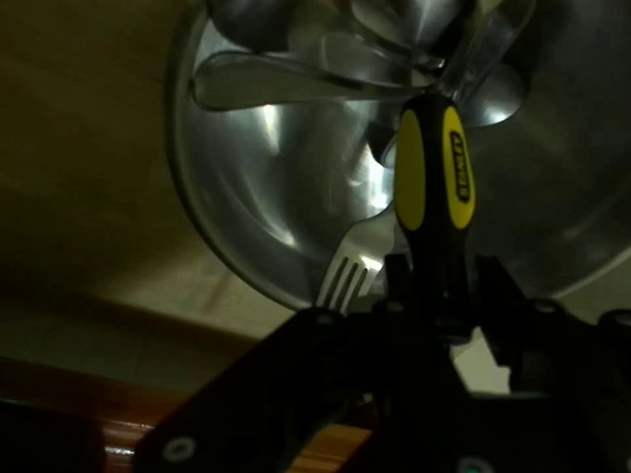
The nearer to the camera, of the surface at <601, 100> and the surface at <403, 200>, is the surface at <403, 200>.
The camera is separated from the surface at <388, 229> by 26.0 centimeters.
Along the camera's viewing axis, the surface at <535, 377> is 10.7 centimeters out.
